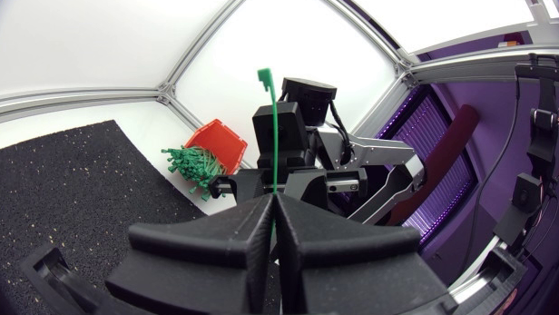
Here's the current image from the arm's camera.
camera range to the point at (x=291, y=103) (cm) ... 19.5
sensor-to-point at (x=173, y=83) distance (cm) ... 72.4
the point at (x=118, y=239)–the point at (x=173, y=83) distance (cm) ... 68.2
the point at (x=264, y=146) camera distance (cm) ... 20.6
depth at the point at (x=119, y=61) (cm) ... 41.1
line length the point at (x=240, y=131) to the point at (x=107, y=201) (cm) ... 58.3
